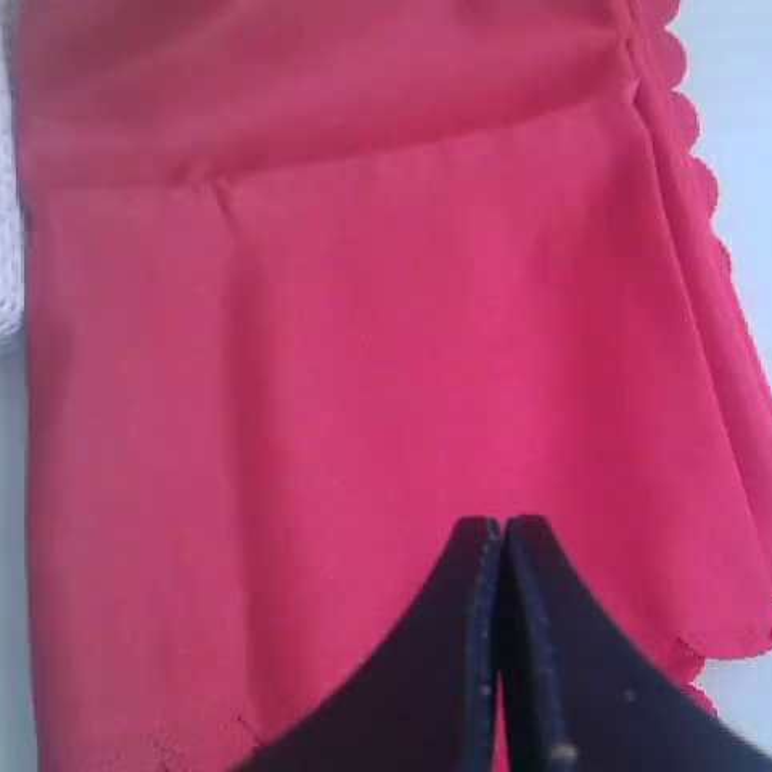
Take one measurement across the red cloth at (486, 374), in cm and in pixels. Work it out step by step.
True span: about 30.4 cm
Edge pixels: (29, 388), (760, 366)
Span in the image = sqrt((760 - 29)^2 + (388 - 366)^2) = 731 px
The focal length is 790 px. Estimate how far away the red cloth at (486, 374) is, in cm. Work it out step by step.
Depth = focal length * true span / span in the image = 790 * 30.4 / 731 = 32.9 cm
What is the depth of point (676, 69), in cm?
36.8
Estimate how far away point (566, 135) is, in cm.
35.6
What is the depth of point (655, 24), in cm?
37.3
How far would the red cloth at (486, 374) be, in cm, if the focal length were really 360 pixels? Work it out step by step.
Depth = focal length * true span / span in the image = 360 * 30.4 / 731 = 15.0 cm
